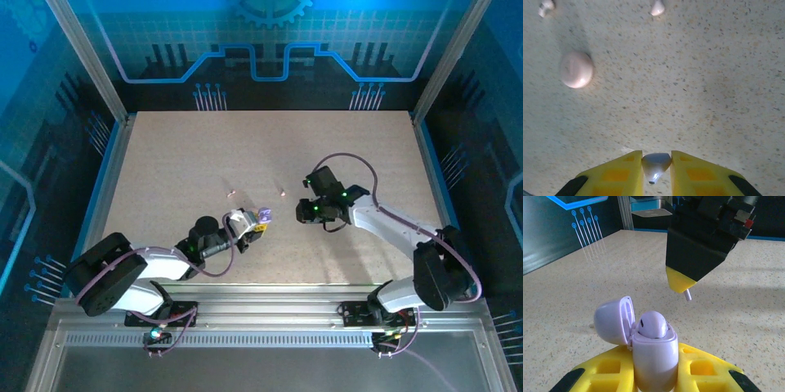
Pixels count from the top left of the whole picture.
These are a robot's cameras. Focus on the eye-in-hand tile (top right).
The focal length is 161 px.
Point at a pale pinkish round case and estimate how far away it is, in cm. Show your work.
Position in the image: (576, 69)
Endpoints: (570, 87), (582, 52)
Size in pixels = √((582 − 570)² + (87 − 52)²) = 37 px
Real size ≈ 4.8 cm
Depth = focal length × real size ÷ size in pixels = 161 × 4.8 ÷ 37 = 20.9 cm
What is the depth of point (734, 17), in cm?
15.2
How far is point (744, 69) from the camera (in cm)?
15.2
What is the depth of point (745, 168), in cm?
15.6
